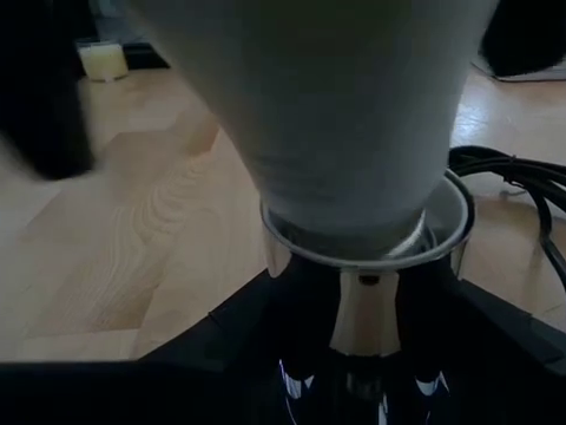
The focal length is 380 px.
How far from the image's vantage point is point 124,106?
1.373 ft

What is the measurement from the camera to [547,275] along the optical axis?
15.8 cm

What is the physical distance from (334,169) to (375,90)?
1.5 centimetres

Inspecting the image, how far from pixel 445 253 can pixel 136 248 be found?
0.169 metres

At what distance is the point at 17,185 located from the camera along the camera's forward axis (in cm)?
27.8

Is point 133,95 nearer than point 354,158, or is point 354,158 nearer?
point 354,158

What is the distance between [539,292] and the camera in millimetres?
151

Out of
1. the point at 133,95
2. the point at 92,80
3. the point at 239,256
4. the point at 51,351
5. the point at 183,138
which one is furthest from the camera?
the point at 92,80

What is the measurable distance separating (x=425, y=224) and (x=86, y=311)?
0.491ft

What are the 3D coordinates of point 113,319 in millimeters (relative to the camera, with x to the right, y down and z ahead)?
(-70, 44, 163)

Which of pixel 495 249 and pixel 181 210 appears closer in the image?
pixel 495 249

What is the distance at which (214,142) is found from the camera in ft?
1.033

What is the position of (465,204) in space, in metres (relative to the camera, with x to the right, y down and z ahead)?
(0.041, -0.002, 0.081)

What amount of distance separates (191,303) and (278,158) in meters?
0.122

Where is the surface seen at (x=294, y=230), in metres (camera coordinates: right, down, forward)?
(0.002, 0.004, 0.077)

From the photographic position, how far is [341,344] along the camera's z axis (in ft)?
0.262

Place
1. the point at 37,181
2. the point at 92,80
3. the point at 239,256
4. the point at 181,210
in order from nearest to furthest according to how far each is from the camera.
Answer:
the point at 239,256 < the point at 181,210 < the point at 37,181 < the point at 92,80

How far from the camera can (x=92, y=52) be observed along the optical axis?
20.47 inches

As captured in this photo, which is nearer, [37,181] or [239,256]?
[239,256]

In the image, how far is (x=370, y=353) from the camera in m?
0.080

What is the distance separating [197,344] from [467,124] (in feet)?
1.015

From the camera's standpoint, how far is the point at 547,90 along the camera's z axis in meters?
0.357

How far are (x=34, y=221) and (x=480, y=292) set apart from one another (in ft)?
0.809
